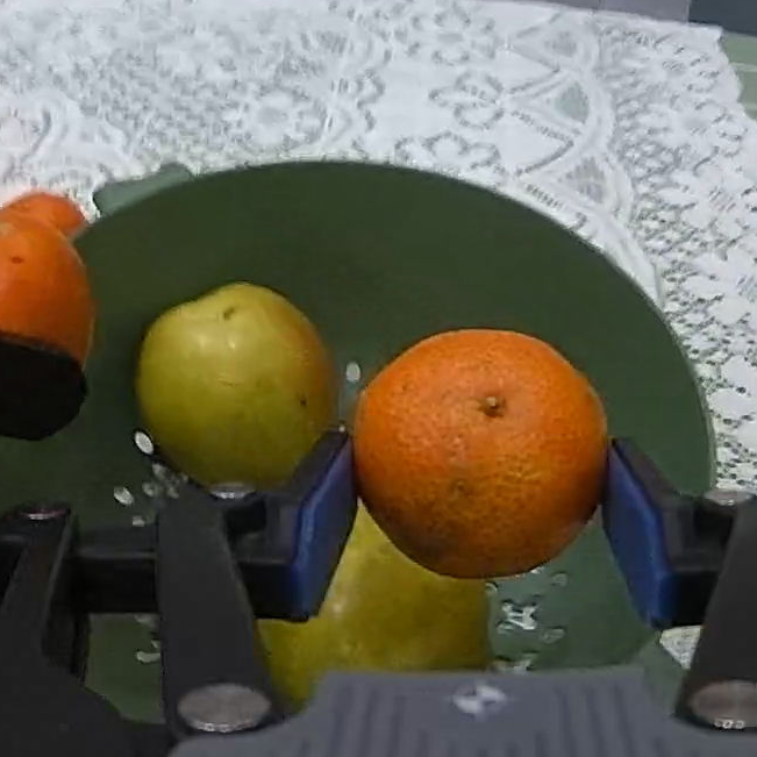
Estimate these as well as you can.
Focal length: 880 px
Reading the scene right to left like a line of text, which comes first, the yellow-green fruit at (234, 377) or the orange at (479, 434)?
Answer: the orange
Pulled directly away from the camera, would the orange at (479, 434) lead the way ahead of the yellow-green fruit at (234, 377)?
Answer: no
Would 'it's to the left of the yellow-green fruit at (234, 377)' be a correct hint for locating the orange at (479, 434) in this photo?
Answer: no
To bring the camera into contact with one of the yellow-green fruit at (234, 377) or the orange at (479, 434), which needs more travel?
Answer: the yellow-green fruit
